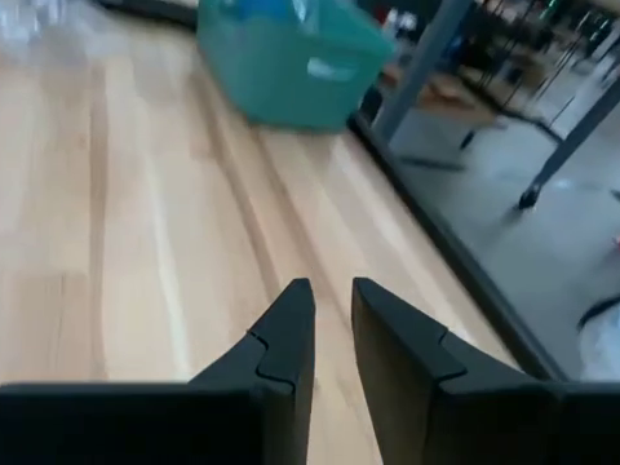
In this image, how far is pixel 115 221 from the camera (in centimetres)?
30.0

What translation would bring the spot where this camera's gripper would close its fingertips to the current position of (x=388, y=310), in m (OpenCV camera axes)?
(0.011, -0.003, -0.025)

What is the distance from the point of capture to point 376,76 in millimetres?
486

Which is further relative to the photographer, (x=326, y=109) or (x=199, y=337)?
(x=326, y=109)

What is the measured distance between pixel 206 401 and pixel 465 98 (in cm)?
212.6

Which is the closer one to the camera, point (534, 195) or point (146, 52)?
point (146, 52)

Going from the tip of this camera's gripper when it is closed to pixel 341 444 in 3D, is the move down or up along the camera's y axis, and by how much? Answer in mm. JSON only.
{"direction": "down", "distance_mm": 105}

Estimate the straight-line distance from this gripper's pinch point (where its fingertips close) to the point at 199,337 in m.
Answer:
0.173

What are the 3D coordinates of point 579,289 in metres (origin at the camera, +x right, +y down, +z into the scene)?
(1.275, 0.272, 2.044)

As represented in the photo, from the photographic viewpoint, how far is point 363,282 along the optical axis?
102mm

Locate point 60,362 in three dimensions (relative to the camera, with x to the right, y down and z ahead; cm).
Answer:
(-13.3, 6.9, 21.5)

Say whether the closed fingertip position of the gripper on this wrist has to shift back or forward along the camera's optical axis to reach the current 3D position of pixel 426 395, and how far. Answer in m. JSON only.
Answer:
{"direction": "back", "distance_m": 0.048}

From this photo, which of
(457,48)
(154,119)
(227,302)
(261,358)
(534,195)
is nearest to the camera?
(261,358)

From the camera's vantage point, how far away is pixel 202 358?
0.250m

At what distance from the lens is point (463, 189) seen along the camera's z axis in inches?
94.46

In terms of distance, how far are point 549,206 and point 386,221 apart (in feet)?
8.637

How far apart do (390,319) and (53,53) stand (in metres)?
0.502

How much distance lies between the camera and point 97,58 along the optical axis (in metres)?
0.460

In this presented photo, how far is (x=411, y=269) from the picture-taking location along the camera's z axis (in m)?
0.395

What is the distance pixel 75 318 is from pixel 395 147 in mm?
2382

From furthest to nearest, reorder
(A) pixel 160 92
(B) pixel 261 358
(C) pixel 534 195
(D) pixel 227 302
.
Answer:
(C) pixel 534 195
(A) pixel 160 92
(D) pixel 227 302
(B) pixel 261 358

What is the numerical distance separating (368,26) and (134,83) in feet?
0.970

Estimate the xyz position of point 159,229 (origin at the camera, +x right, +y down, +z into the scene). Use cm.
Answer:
(-11.3, -0.2, 31.1)

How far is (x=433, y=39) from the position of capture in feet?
4.929

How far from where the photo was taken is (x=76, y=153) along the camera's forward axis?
13.27 inches

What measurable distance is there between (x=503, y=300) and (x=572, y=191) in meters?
3.102

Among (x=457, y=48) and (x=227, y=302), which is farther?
(x=457, y=48)
